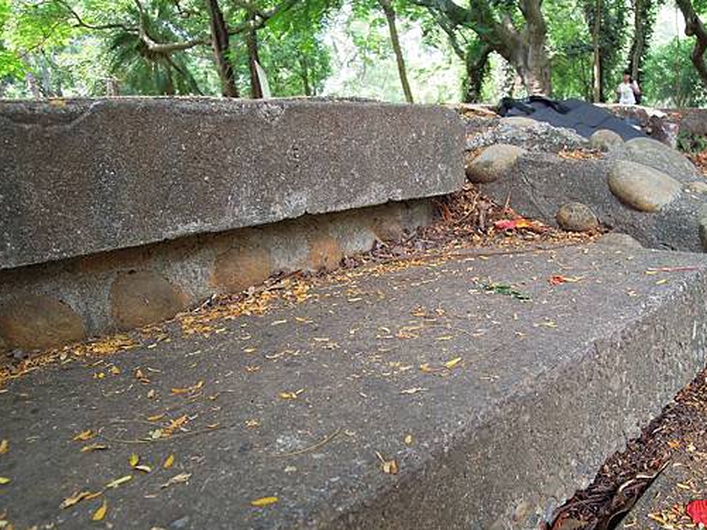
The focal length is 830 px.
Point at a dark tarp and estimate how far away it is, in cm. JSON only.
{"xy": [569, 115], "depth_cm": 401.8}
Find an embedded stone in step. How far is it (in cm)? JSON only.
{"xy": [658, 159], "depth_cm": 272.5}
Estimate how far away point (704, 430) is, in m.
1.945
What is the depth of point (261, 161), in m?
1.907
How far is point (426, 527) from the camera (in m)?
1.423
